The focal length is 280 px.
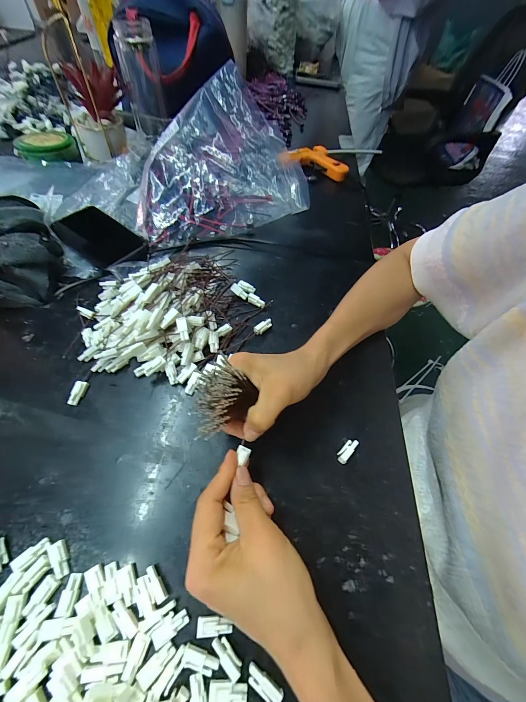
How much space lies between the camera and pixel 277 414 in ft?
0.741

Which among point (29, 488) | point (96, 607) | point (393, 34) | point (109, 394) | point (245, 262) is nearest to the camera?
point (96, 607)

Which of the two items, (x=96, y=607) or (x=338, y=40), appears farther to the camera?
(x=338, y=40)

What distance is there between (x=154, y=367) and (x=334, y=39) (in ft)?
4.829

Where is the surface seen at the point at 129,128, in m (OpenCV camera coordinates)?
(-0.293, -0.491, 0.617)

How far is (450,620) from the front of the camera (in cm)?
28.6

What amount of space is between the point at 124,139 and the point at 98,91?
8.1 centimetres

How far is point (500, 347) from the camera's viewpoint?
0.230m

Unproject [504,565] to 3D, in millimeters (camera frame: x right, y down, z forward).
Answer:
(172, 152, 199)

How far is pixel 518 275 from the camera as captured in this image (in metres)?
0.230

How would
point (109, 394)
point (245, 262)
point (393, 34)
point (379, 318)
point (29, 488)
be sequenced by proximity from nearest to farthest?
point (29, 488) → point (109, 394) → point (379, 318) → point (245, 262) → point (393, 34)

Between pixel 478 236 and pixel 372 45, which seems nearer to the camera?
pixel 478 236

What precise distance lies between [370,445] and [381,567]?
0.323ft

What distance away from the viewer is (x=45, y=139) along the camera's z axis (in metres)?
0.558

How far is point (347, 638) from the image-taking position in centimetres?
20.5

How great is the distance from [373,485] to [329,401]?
9.1cm

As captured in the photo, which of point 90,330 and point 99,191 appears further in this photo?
point 99,191

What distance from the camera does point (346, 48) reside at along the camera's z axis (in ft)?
3.415

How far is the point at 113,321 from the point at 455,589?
430mm

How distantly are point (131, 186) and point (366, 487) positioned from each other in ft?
1.903

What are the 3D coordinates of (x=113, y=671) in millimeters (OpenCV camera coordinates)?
(-99, 213, 186)

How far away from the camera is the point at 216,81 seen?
1.279 ft

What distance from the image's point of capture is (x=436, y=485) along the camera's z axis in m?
0.311
